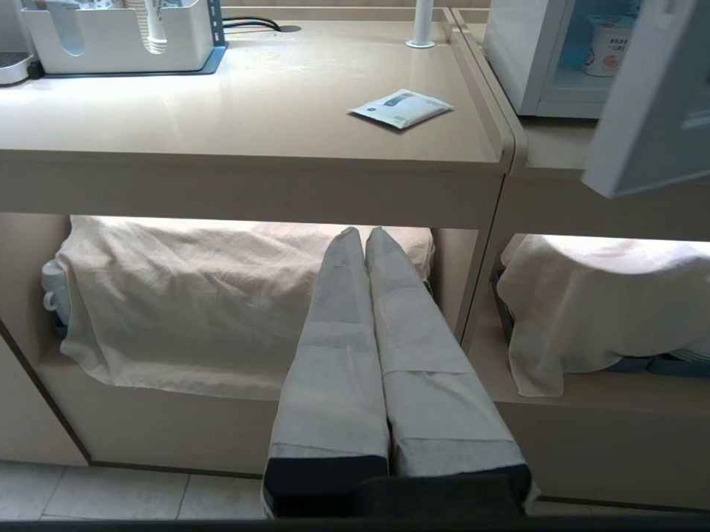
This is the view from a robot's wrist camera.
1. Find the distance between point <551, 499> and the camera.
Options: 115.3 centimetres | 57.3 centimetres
115.3 centimetres
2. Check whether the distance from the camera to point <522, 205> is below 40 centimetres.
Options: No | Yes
No
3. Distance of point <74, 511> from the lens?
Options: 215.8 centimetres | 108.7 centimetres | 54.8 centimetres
108.7 centimetres
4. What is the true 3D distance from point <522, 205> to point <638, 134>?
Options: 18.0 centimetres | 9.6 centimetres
18.0 centimetres
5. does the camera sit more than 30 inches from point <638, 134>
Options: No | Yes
No
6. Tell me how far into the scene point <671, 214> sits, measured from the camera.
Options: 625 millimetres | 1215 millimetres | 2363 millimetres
625 millimetres
